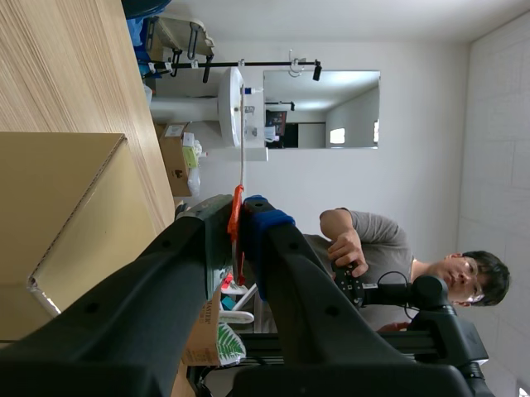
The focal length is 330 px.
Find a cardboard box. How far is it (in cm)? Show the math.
Position in the image: (177, 169)
Endpoints: (172, 123), (176, 196)
Size in the image = sqrt((176 - 172)**2 + (196 - 123)**2) = 73 px
Real size ~ 50.6 cm
Distance = focal length * real size / size in the image = 330 * 50.6 / 73 = 228.7 cm
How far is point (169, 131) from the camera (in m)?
2.11
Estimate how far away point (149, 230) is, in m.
0.21
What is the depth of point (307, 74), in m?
2.47
